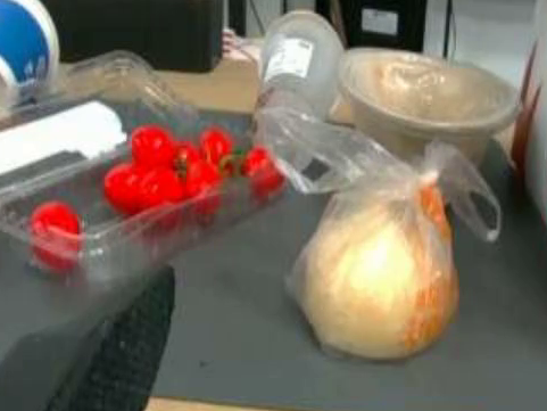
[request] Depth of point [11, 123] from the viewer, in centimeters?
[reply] 45.3 centimeters
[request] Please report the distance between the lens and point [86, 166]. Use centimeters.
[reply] 42.3 centimeters
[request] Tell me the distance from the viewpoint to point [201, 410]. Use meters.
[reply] 0.262 meters
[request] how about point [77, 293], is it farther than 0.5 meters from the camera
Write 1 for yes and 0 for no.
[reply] 0
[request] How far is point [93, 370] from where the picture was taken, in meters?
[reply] 0.092 meters
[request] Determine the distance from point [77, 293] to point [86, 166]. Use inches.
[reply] 4.1 inches
